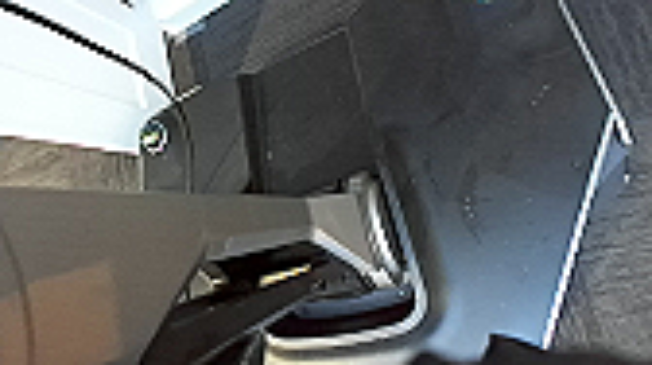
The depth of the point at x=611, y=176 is 34 cm.
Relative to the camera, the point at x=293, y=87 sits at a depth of 54 cm.
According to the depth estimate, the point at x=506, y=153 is 36 cm from the camera.
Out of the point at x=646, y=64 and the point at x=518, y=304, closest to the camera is the point at x=518, y=304.
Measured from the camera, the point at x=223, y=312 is 16 cm away.
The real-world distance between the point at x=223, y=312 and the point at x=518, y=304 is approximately 31 cm.
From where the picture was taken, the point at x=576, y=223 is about 33 cm away.
